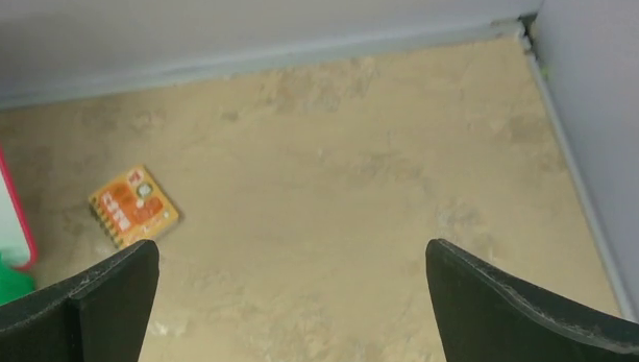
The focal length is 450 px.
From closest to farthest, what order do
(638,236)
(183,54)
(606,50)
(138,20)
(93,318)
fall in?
(93,318)
(638,236)
(606,50)
(138,20)
(183,54)

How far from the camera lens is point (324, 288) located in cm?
50.1

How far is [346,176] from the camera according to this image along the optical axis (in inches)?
22.11

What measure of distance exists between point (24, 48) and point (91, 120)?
0.125m

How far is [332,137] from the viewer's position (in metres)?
0.588

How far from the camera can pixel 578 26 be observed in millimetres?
536

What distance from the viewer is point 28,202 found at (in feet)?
1.908

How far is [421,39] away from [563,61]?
0.591 ft

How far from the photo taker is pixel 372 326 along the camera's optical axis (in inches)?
18.86

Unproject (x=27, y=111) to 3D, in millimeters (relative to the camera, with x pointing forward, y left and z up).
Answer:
(654, 436, 104)

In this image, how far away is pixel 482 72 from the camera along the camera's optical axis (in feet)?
2.016

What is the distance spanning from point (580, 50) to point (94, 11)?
586 millimetres

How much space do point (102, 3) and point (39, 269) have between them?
1.114ft

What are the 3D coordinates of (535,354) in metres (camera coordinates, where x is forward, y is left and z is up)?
(0.083, -0.039, -0.032)

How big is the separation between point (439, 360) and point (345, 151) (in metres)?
0.265

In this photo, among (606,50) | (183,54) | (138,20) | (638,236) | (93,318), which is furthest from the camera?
(183,54)

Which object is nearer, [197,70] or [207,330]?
[207,330]

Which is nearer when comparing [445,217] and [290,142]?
[445,217]

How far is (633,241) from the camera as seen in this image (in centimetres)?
46.4

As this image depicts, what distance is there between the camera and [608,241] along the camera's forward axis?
50.0 cm

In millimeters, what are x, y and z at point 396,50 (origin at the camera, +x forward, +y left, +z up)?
(644, -106, 181)

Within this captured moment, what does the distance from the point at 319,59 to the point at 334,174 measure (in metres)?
0.184

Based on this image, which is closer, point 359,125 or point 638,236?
point 638,236
